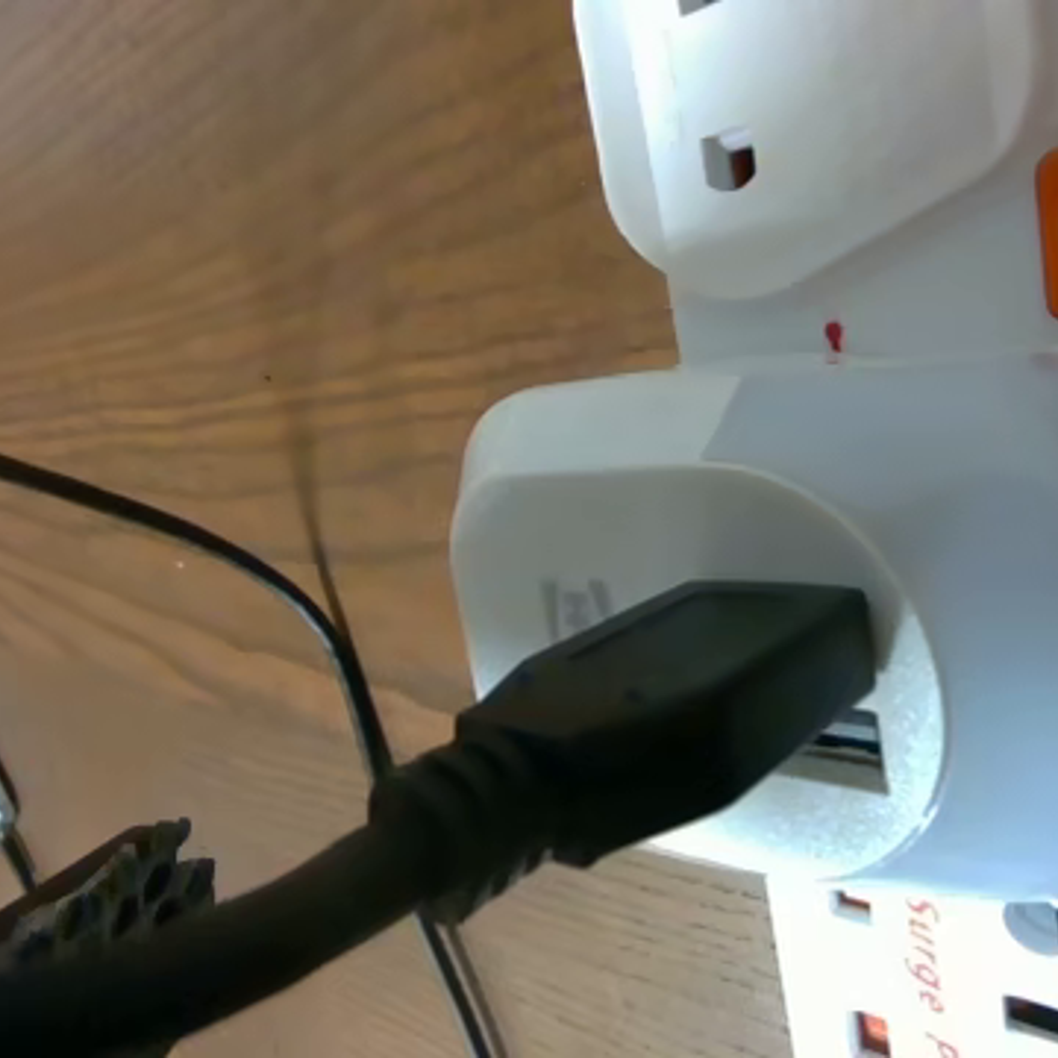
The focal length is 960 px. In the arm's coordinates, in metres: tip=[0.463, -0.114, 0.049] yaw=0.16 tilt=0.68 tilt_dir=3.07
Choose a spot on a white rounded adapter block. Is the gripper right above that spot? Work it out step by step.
White rounded adapter block: pixel (797, 116)
Spot straight below the gripper: (855, 669)
Offset right in the image ~ 0.002 m
Offset up in the image ~ 0.073 m
Image right, in the arm's axes = (cos(yaw), sin(yaw)) = (cos(0.16), sin(0.16)) = (0.987, 0.159)
Image up, in the arm's axes = (-sin(yaw), cos(yaw)) = (-0.159, 0.987)
Move = offset right * image right + offset up * image up = 0.002 * (0.987, 0.159) + 0.073 * (-0.159, 0.987) = (-0.010, 0.072) m
Target = tip + move = (0.463, -0.114) + (-0.010, 0.072) = (0.453, -0.042) m
Distance to move = sqrt((-0.010)**2 + 0.072**2) = 0.073 m
Lined up (within 0.02 m)? 0.073 >= 0.02, so no
